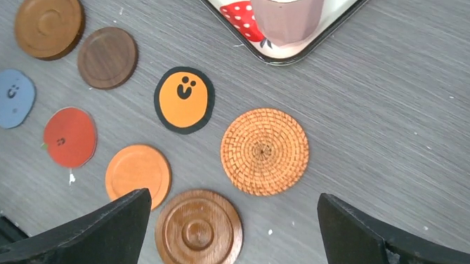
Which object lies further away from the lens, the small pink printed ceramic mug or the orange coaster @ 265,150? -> orange coaster
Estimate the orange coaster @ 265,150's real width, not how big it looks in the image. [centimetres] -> 11
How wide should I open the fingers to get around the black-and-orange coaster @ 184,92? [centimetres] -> 8
